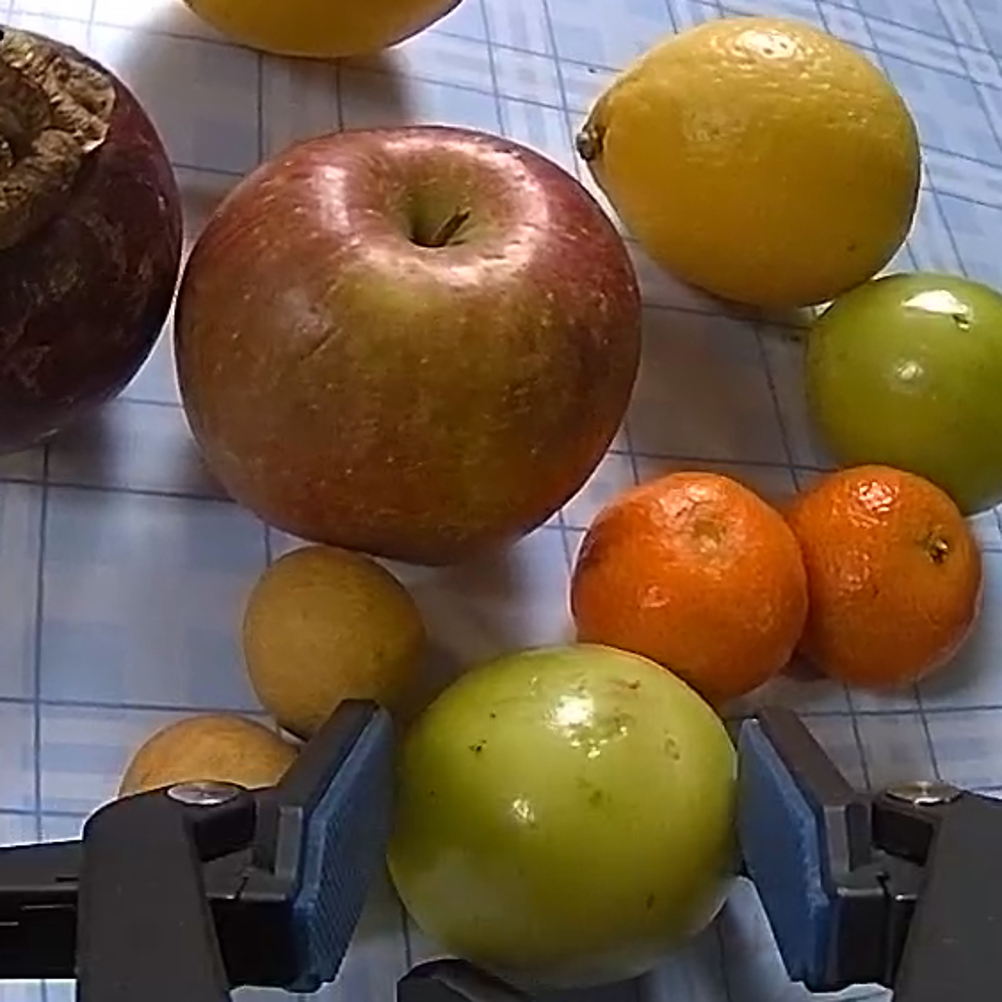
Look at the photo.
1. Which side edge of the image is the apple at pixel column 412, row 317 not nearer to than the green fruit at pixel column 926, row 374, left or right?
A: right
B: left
A
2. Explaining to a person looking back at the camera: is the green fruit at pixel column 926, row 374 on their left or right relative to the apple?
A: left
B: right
A
